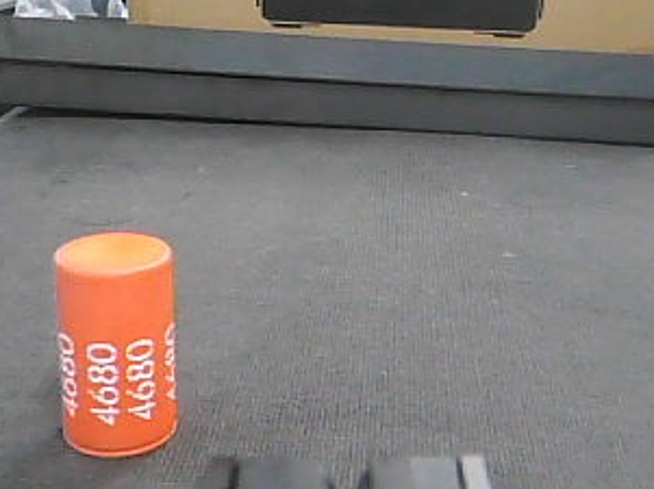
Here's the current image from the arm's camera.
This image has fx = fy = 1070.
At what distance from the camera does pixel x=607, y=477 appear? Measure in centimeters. Approximately 42.8 centimeters.
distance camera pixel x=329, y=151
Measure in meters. Roughly 0.867 meters from the viewpoint.
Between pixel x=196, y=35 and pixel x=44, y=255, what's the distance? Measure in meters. Somewhere around 0.339 meters.
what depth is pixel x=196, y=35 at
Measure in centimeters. I'd say 91.9 centimeters.
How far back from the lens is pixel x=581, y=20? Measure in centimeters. Around 94.6 centimeters.
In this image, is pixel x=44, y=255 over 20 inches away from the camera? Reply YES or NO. YES
